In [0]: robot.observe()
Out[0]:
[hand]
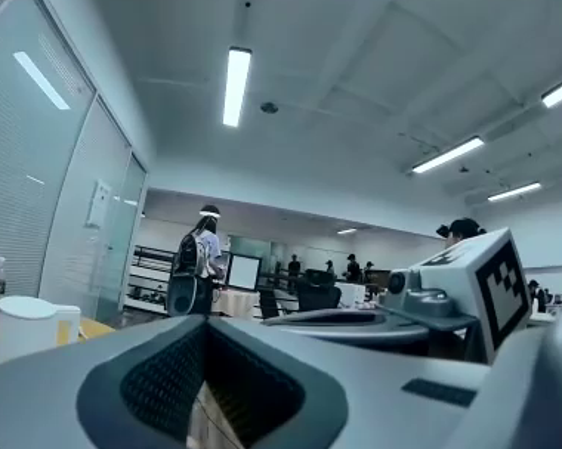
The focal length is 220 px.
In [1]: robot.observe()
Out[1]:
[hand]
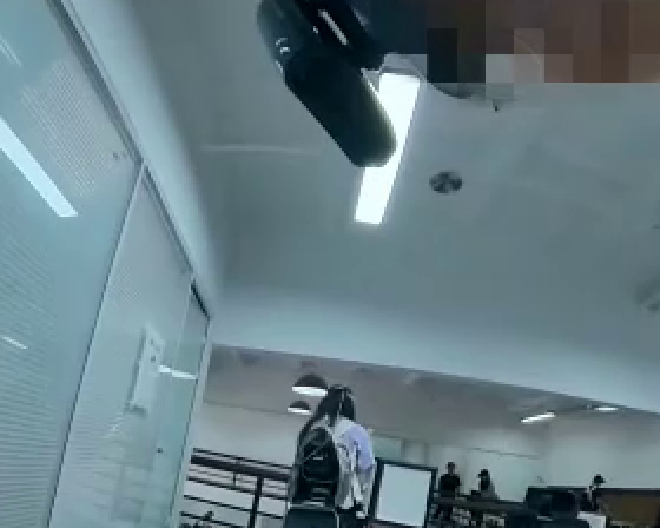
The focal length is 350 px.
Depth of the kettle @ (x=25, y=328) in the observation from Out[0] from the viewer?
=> Approx. 0.7 ft
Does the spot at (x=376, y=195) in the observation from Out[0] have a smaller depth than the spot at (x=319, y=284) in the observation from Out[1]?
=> No
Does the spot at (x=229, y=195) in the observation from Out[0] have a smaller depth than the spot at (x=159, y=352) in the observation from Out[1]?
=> No
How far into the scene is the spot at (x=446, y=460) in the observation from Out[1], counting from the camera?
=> Approx. 17.8 ft
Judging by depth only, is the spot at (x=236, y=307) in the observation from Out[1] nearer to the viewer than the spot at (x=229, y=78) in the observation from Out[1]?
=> No
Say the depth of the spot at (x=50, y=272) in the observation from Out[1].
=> Approx. 2.9 ft
